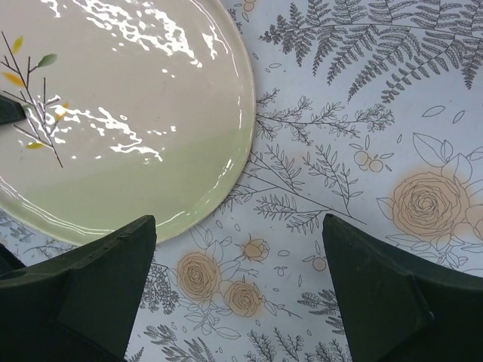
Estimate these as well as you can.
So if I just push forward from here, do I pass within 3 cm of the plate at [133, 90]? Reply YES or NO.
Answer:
NO
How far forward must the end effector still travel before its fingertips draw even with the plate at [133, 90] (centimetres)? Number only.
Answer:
10.8
